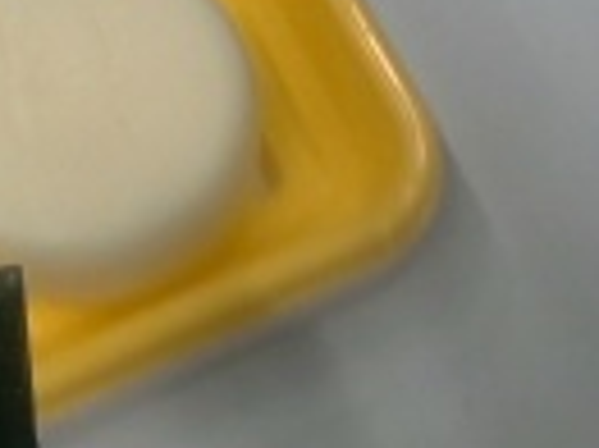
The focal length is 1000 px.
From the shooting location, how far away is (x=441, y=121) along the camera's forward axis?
8.96 inches

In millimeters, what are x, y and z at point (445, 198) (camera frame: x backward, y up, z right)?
(-221, 5, 33)

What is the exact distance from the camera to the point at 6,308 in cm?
8.9

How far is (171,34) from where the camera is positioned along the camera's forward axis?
17.6 centimetres

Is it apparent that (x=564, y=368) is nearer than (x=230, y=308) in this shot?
No

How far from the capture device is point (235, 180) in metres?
0.174

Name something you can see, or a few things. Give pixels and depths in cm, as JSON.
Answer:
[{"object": "dish", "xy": [340, 121], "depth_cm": 20.4}]

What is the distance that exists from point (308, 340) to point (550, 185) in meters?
0.066

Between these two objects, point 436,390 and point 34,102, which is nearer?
point 34,102

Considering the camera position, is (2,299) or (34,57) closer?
(2,299)

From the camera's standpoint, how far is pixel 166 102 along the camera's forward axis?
0.173 m

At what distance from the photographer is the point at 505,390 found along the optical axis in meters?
0.208

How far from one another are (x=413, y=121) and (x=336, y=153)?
25 millimetres

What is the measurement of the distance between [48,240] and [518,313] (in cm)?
10.2

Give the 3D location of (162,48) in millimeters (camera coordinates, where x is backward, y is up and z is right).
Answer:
(-176, 30, -24)

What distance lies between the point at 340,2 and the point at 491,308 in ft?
0.237

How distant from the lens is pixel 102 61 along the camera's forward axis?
17.4 cm

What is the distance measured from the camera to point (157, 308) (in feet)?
0.565
